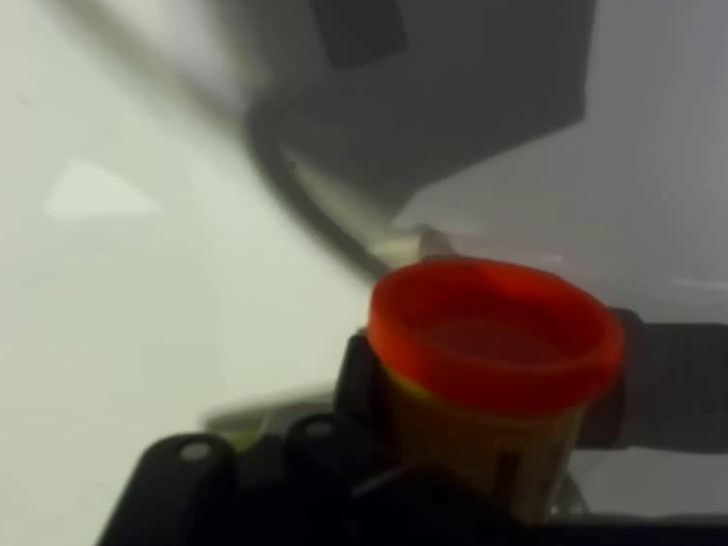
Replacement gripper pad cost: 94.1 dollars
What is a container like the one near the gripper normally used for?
Holding or storing things
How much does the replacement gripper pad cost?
The replacement gripper pad costs 94.1 dollars.
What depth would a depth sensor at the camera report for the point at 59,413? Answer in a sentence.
The distance from the camera to the point at 59,413 is 20.6 cm.
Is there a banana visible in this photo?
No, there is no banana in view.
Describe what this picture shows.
A blurry close-up shows a yellowish container with a bright red top next to dark gripper parts, over a pale surface with grey shadows.
